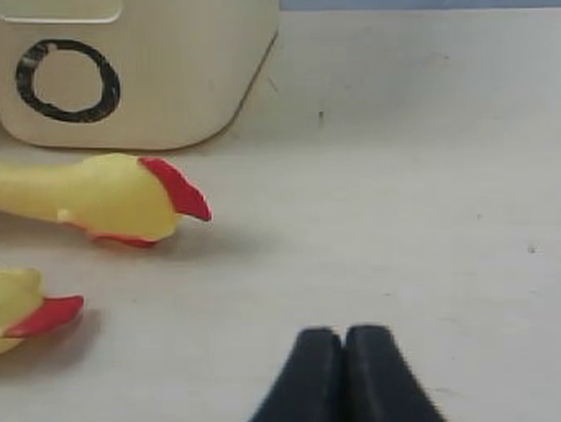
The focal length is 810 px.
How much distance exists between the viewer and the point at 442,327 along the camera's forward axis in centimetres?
36.9

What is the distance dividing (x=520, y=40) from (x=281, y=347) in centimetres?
35.3

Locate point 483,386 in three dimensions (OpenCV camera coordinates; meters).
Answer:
(0.085, 0.074, 0.339)

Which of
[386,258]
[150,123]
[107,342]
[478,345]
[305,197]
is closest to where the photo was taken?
[478,345]

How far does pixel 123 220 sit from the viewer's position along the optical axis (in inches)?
16.13

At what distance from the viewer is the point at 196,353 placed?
373mm

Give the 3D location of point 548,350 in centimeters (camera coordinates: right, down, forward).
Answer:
(11.8, 6.1, 35.1)

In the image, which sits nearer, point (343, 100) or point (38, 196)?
point (38, 196)

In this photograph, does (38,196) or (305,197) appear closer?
(38,196)

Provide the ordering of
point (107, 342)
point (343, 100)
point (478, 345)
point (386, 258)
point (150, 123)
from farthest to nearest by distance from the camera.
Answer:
1. point (343, 100)
2. point (150, 123)
3. point (386, 258)
4. point (107, 342)
5. point (478, 345)

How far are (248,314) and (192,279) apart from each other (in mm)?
40

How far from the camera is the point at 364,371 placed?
0.330 ft

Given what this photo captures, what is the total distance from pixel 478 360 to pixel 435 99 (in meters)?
0.236

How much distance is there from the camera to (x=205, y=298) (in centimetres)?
40.2

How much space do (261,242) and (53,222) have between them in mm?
121

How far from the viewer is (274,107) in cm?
55.1

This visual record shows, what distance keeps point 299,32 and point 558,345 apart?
377 millimetres

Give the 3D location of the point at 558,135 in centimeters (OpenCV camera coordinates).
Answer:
(17.3, -4.7, 49.0)

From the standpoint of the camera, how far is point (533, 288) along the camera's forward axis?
0.383m

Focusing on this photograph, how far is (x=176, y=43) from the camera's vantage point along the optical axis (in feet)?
1.525

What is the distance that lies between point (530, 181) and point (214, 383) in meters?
0.216

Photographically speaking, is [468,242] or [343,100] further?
[343,100]

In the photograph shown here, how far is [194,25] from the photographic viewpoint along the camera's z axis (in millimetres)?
465
